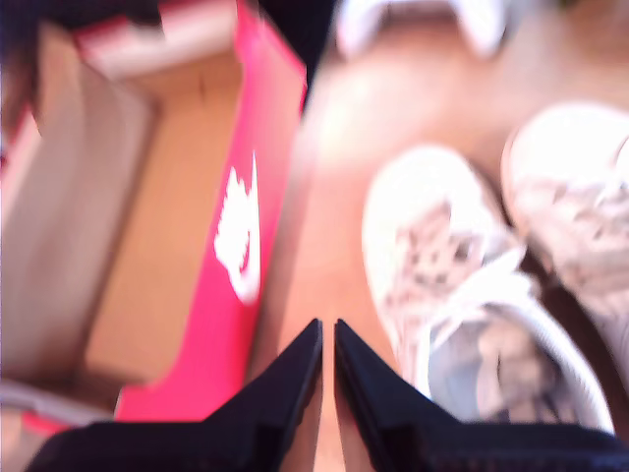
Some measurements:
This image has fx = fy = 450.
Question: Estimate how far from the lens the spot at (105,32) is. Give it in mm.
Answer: 425

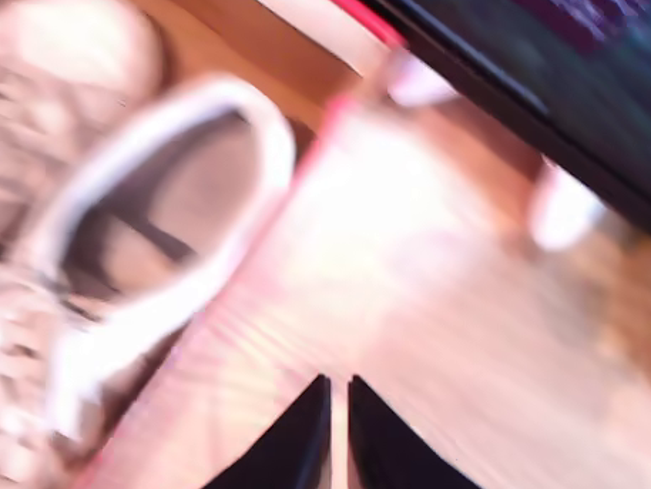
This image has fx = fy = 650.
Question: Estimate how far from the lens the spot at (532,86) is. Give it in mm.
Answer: 275

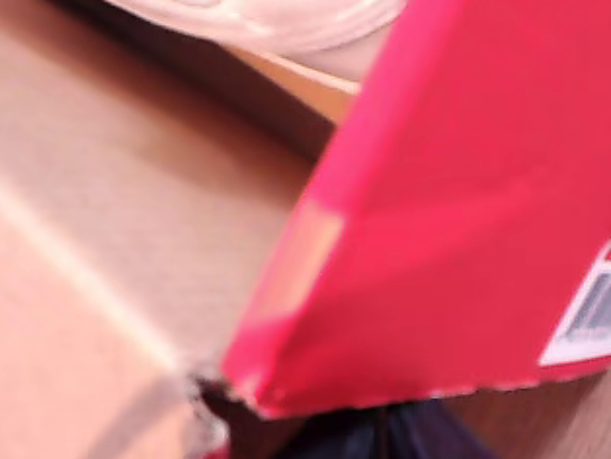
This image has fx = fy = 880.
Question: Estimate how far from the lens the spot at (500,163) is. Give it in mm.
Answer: 94

